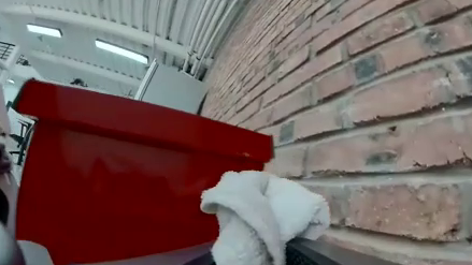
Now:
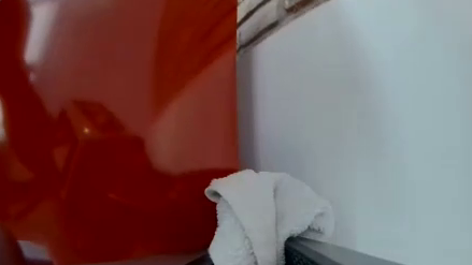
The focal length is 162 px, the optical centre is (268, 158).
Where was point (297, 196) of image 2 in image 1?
moved
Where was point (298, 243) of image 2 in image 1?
on the gripper
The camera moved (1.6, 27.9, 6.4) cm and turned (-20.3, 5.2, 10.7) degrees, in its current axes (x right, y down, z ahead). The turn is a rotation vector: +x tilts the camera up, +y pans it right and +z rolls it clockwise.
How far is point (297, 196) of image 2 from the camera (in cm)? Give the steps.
Match in image 1: it moved, so can't triangulate
Estimated depth ≈ 10.8 cm
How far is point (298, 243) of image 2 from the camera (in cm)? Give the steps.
Match in image 1: it moves with the camera, so can't triangulate
Estimated depth ≈ 9.2 cm
